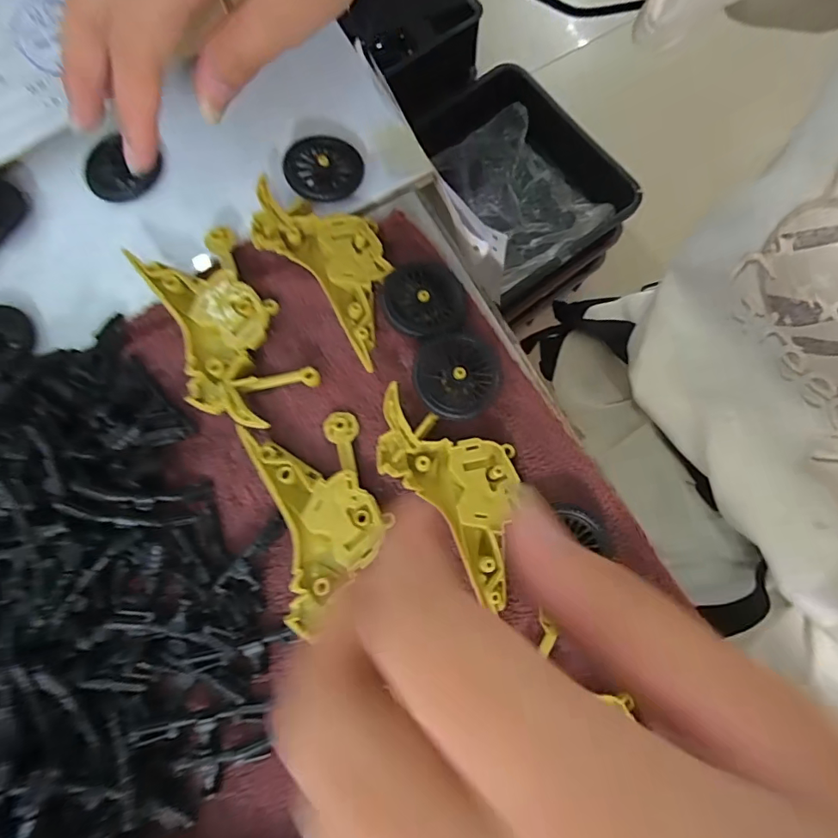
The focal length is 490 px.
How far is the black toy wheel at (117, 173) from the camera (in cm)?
24.5
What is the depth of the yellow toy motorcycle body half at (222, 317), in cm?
22.1
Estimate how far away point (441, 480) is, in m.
0.197
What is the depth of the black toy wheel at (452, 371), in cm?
21.2
